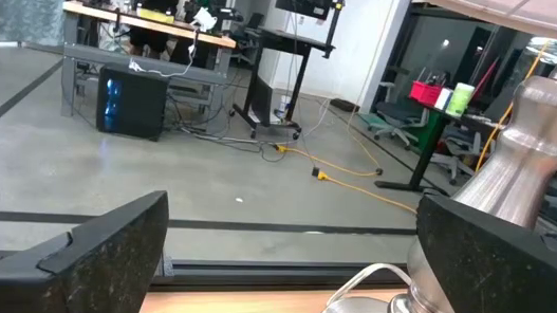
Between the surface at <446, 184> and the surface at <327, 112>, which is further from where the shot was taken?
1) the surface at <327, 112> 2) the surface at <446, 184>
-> 1
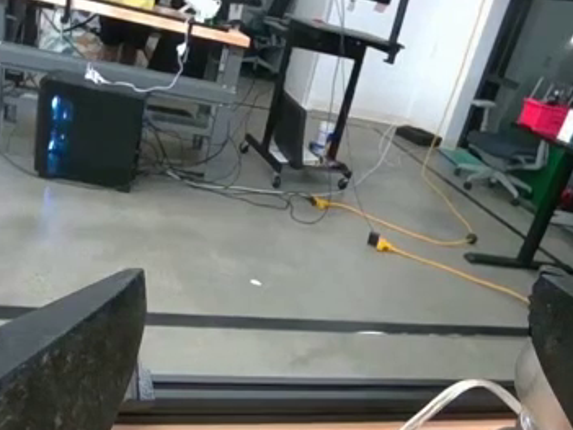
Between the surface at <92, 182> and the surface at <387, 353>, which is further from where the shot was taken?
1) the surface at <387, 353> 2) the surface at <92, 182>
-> 2
